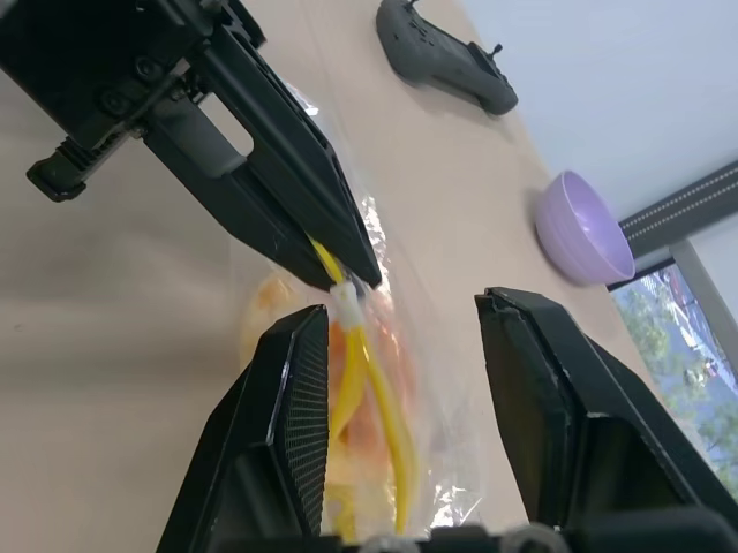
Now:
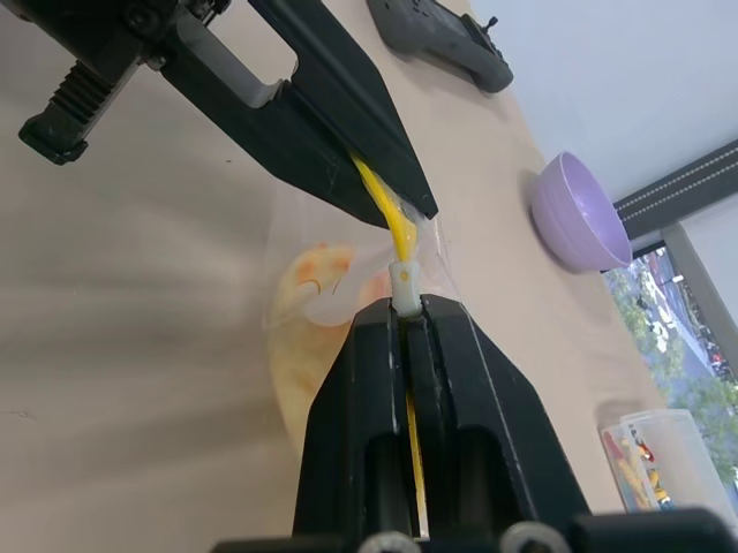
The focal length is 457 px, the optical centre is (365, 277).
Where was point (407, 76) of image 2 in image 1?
[415, 100]
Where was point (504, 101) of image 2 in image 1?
[510, 123]
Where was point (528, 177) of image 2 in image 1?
[533, 195]
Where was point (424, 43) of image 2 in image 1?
[431, 70]
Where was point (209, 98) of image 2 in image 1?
moved
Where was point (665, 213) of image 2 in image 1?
[673, 230]
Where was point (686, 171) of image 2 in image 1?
[693, 189]
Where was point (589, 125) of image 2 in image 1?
[596, 144]
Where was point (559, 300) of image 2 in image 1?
hidden
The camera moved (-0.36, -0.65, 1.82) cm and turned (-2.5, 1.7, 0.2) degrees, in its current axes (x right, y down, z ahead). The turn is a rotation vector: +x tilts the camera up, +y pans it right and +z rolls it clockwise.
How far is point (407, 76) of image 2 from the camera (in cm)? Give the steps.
In image 1: (415, 100)
Lens distortion: small
With the camera's turn undone = (415, 100) rotated by (2.5, -1.7, -0.2) degrees = (401, 77)
Shift in x = 401 − 407 = -6 px, too small to triangulate
Depth ≈ 36.6 cm
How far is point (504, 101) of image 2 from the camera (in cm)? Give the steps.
In image 1: (510, 123)
Lens distortion: small
With the camera's turn undone = (510, 123) rotated by (2.5, -1.7, -0.2) degrees = (497, 101)
Shift in x = 497 − 504 = -7 px, too small to triangulate
Depth ≈ 52.2 cm
